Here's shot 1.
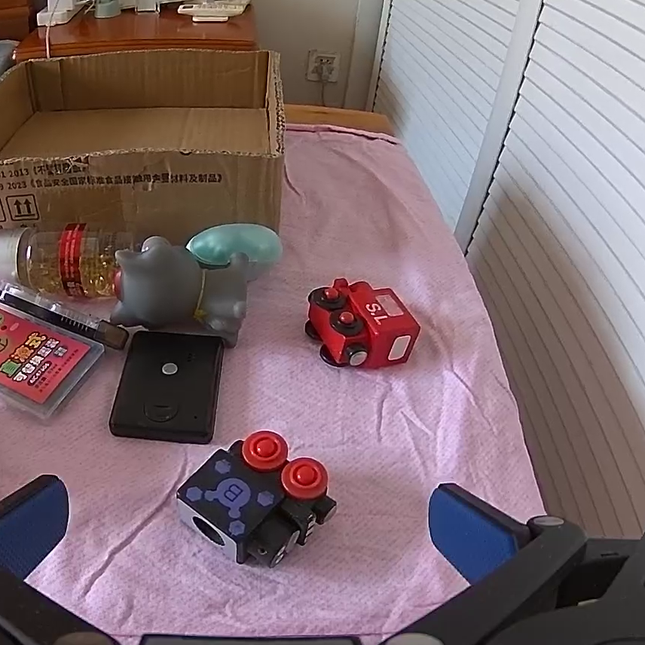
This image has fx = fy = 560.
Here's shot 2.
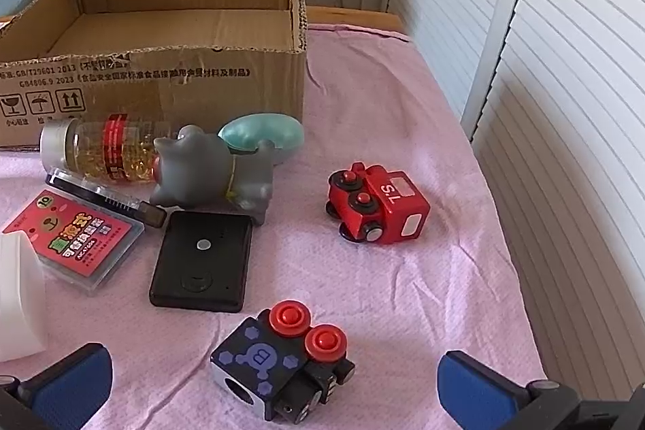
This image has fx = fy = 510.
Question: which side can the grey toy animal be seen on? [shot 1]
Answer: left

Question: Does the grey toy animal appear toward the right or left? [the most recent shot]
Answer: left

